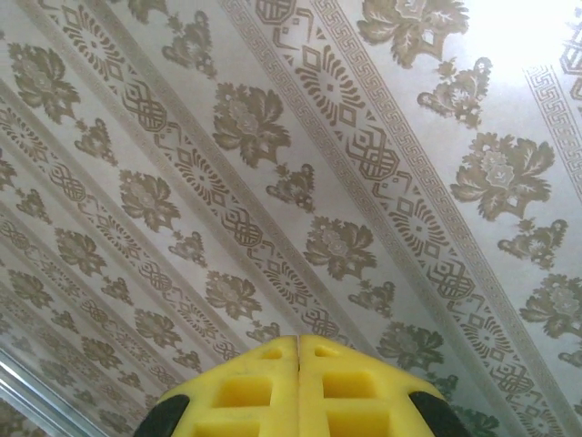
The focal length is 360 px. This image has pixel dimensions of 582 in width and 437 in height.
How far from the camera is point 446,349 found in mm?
350

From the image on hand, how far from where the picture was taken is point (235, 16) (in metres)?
0.247

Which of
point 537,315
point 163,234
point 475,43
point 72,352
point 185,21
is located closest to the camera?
point 475,43

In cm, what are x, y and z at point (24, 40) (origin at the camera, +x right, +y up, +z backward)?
(-22.8, 15.0, -29.8)

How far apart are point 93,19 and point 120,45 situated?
0.086 ft

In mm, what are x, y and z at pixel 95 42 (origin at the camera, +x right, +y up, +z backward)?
(-160, 142, -283)

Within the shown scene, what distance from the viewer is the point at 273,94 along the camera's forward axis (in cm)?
26.8

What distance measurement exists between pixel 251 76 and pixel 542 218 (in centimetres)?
24.2

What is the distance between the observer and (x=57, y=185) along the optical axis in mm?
374

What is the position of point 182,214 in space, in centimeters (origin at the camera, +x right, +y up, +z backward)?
(-11.0, 0.4, -35.0)

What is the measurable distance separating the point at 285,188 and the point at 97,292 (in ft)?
1.013

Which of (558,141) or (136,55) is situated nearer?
(558,141)

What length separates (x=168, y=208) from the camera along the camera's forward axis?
35.1 centimetres

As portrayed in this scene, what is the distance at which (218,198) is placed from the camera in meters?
0.329

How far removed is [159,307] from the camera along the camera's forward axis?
17.09 inches

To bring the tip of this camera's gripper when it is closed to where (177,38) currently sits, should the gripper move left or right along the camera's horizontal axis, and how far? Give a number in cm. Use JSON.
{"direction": "left", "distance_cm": 8.8}

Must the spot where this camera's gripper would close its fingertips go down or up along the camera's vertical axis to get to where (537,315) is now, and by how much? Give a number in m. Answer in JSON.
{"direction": "down", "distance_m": 0.049}

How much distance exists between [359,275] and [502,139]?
16.2 centimetres

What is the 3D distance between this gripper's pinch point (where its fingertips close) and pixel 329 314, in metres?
0.283

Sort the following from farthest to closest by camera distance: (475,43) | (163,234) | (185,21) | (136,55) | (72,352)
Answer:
(72,352)
(163,234)
(136,55)
(185,21)
(475,43)

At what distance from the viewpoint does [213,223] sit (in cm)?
34.6

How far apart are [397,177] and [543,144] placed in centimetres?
9.8

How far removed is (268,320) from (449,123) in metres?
0.270

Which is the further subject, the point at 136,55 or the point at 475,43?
the point at 136,55

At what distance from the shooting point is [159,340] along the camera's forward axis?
1.541 ft

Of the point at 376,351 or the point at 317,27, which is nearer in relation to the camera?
the point at 317,27

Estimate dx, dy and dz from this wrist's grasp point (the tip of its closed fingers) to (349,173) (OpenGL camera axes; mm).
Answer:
(43, 71, -191)
